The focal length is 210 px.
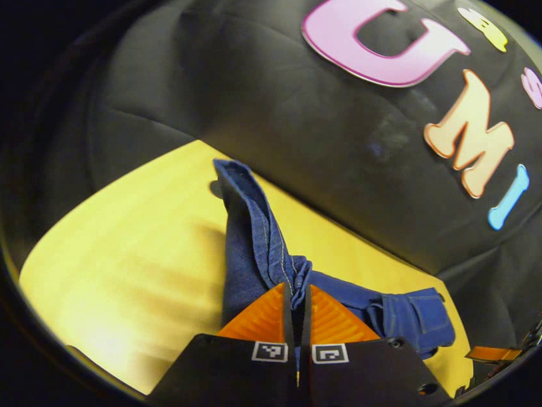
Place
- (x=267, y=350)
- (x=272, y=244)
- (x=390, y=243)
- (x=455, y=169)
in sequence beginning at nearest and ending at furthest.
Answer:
1. (x=267, y=350)
2. (x=272, y=244)
3. (x=455, y=169)
4. (x=390, y=243)

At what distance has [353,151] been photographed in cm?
39.8

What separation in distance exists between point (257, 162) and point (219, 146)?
102 mm

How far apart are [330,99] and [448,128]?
11.17 inches

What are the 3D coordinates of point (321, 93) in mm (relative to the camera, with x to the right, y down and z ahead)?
(90, -245, 341)

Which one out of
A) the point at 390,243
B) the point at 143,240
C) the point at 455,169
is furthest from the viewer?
the point at 390,243

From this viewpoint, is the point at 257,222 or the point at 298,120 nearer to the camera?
the point at 257,222

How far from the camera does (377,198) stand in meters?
0.45

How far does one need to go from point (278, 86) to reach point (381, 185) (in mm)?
339

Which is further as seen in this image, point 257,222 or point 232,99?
point 232,99

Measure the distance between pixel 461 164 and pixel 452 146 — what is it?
66 mm

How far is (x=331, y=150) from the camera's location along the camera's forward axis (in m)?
0.41

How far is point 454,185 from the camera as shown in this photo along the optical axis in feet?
1.23

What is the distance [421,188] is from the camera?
1.331 feet

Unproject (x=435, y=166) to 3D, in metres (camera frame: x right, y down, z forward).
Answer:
(0.382, -0.102, 0.365)

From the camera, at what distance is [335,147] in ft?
1.32

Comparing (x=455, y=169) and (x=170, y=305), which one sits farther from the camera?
(x=455, y=169)

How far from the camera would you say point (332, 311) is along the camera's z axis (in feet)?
0.32

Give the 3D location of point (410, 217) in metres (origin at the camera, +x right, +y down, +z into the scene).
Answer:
(0.372, 0.043, 0.460)

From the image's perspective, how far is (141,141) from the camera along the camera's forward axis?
1.449ft

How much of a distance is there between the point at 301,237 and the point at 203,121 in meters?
0.37

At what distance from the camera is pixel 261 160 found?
0.46 meters

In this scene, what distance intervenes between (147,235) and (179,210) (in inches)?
2.92
